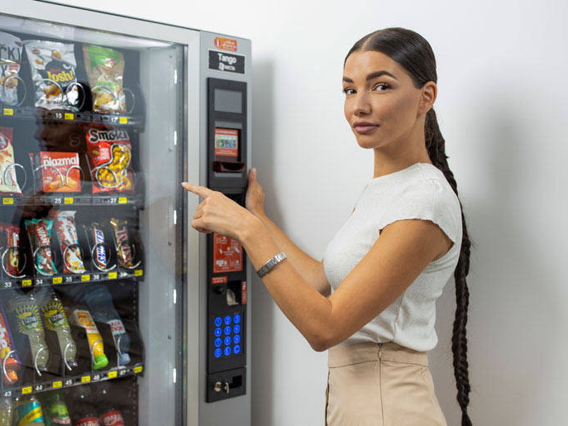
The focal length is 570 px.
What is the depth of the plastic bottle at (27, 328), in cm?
197.3
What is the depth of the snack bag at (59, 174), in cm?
196.1
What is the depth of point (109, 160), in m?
2.06
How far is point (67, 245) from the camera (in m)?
2.00
